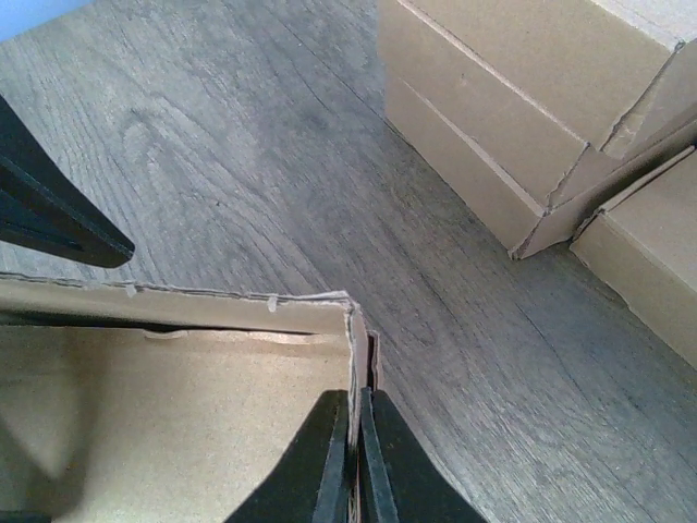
How far are the point at <87, 254> and the point at <438, 361> from each other?
[1] 224.2 cm
[2] 49.6 cm
[3] 105.4 cm
[4] 23.3 cm
[4] 23.3 cm

Is the point at <438, 361> less than 50 cm away from where the picture was taken?
[1] No
[2] Yes
[2] Yes

Give the depth of the point at <439, 354> relative to the camera.
[1] 30.2 cm
[2] 134.1 cm
[3] 282.8 cm
[4] 63.6 cm
[1] 30.2 cm

Quick one: depth of the point at <87, 254>?
[1] 9.5 cm
[2] 4.6 cm
[3] 6.6 cm
[4] 13.5 cm
[4] 13.5 cm

Who is nearer to the camera, the point at <506, 338> or the point at <160, 78>?
[1] the point at <160, 78>
[2] the point at <506, 338>
[2] the point at <506, 338>

What distance is the point at <656, 219> from the camera at?
[1] 27.7 cm
[2] 53.3 cm
[1] 27.7 cm

Camera-to-point at <554, 507> range?
[1] 44.1 cm
[2] 25.6 cm
[3] 75.9 cm
[2] 25.6 cm

How far from the point at <656, 219> is the point at <439, 354>?
[1] 16.9 cm
[2] 8.7 cm
[1] 16.9 cm

